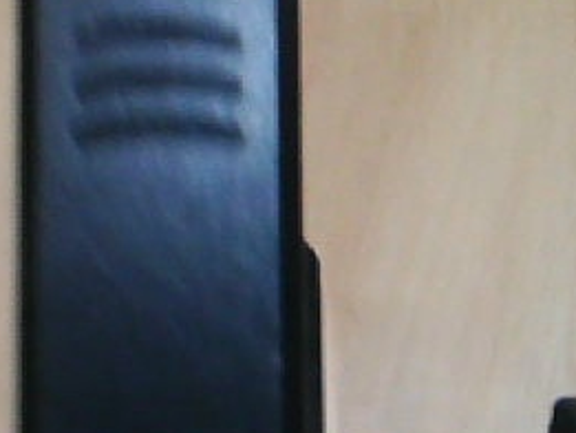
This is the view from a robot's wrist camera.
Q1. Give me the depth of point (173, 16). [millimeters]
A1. 119 millimetres

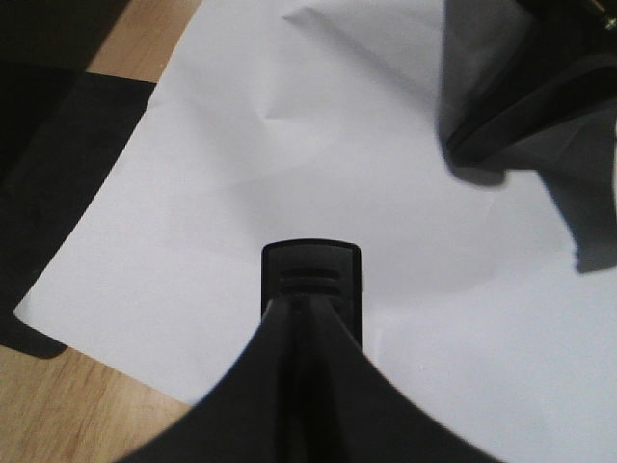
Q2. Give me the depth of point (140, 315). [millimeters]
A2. 251 millimetres

